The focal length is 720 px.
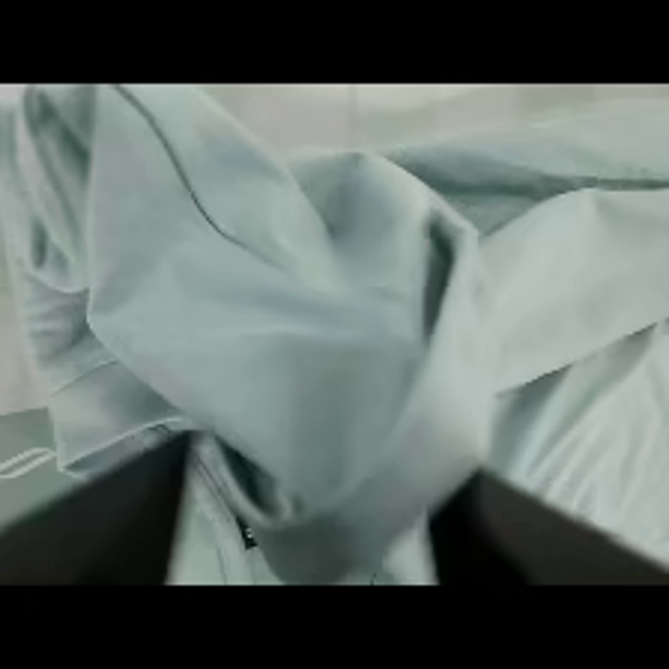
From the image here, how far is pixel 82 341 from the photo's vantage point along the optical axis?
0.23 metres

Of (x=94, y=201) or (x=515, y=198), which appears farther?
(x=515, y=198)

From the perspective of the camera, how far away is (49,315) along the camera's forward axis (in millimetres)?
225

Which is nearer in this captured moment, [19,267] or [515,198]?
[19,267]

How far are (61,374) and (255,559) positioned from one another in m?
0.11

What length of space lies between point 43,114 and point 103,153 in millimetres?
19

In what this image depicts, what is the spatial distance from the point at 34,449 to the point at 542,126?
8.98 inches

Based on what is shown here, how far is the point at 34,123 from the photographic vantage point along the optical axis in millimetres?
205

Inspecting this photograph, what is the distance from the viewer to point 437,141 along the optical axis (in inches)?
10.53

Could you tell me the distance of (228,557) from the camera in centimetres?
28.1

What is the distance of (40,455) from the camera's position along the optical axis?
23.9 centimetres

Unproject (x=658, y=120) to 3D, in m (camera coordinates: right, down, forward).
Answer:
(0.152, -0.099, 0.315)

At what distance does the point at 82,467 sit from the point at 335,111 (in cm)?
14.9

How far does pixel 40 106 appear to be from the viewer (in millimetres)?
204

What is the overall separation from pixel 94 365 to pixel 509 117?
0.18 metres

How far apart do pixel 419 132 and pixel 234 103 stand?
0.07m

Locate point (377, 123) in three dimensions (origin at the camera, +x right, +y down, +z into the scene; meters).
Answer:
(0.024, -0.079, 0.256)

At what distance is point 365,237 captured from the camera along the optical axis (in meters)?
0.25

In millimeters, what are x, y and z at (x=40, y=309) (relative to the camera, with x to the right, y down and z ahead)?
(-85, -12, 224)

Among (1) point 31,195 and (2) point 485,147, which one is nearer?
(1) point 31,195

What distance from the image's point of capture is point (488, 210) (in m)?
0.30
